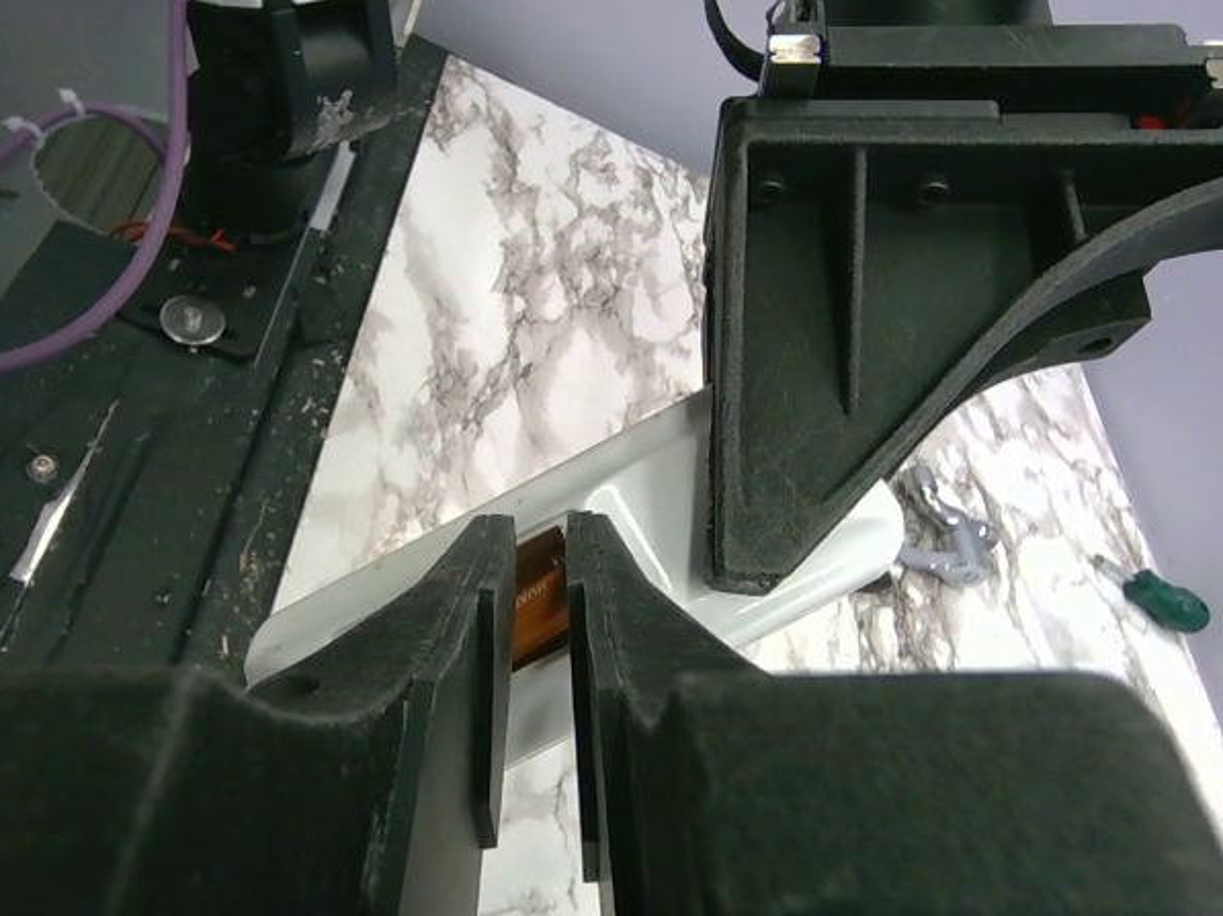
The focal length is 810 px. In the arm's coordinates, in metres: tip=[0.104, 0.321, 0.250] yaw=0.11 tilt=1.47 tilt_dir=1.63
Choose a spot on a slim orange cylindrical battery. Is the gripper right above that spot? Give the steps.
Slim orange cylindrical battery: pixel (539, 609)
Spot straight below the gripper: (530, 544)
Offset right in the image ≈ 0.003 m
Offset up in the image ≈ -0.012 m
Image right, in the arm's axes = (cos(yaw), sin(yaw)) = (cos(0.11), sin(0.11)) = (0.994, 0.110)
Image up, in the arm's axes = (-sin(yaw), cos(yaw)) = (-0.110, 0.994)
Move = offset right * image right + offset up * image up = 0.003 * (0.994, 0.110) + (-0.012) * (-0.110, 0.994) = (0.004, -0.012) m
Goal = tip + move = (0.104, 0.321) + (0.004, -0.012) = (0.108, 0.309) m
Distance to move = sqrt(0.004^2 + (-0.012)^2) = 0.013 m
Lined up (within 0.02 m)? 0.013 < 0.02, so yes
